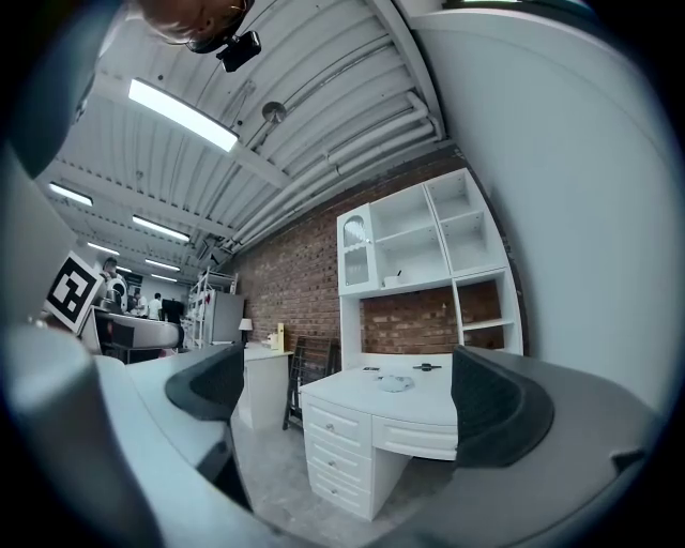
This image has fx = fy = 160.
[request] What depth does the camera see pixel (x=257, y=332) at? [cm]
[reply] approximately 220.2 centimeters
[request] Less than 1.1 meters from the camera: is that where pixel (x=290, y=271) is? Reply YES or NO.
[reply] NO
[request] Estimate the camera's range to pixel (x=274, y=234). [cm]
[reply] approximately 256.4 centimeters
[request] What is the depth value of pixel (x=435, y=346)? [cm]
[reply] approximately 93.0 centimeters
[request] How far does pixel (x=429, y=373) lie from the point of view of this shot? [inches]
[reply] approximately 29.7 inches
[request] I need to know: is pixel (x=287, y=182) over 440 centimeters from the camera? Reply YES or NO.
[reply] NO
